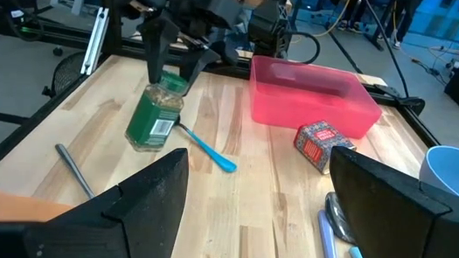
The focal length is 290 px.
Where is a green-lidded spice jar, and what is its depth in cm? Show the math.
Position in the image: (162, 103)
Edges: (137, 150), (175, 75)
Size in the image = sqrt((175 - 137)^2 + (150 - 75)^2) = 84 px
Physical size: about 10.6 cm
Distance from the camera = focal length * physical size / size in the image = 290 * 10.6 / 84 = 36.6 cm
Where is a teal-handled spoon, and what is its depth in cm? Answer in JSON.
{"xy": [224, 163], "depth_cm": 43.9}
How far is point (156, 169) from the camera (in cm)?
8.6
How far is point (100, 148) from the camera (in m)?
0.42
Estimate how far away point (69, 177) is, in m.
0.36
